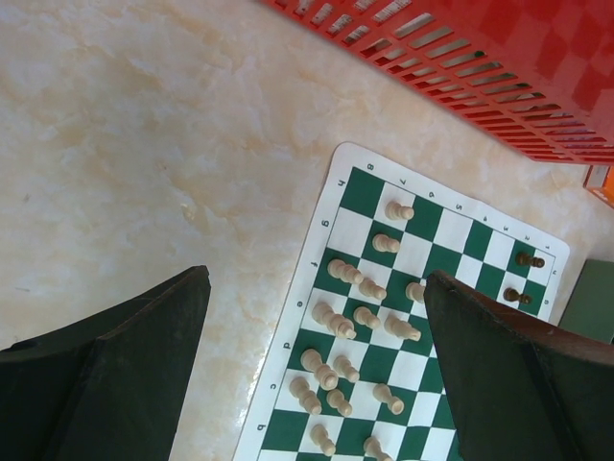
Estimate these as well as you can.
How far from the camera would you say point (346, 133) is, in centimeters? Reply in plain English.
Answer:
Point (346, 133) is at a depth of 32.5 centimeters.
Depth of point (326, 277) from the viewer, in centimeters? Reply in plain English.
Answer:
Along the camera's viewing axis, point (326, 277) is 33.2 centimeters out.
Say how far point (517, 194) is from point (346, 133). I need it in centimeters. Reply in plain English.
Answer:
Measured point to point, point (517, 194) and point (346, 133) are 22.0 centimeters apart.
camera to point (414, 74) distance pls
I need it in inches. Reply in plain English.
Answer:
From where the picture was taken, point (414, 74) is about 12.3 inches away.
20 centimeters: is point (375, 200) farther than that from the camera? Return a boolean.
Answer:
True
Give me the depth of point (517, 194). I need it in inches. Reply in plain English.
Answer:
In camera coordinates, point (517, 194) has a depth of 16.2 inches.
